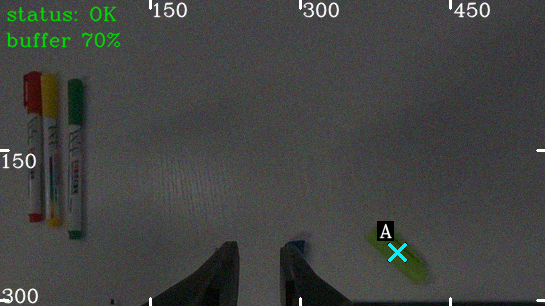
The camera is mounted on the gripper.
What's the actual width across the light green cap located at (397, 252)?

0.7 in

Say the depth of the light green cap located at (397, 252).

9.2 in

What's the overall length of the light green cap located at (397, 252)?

1.7 in

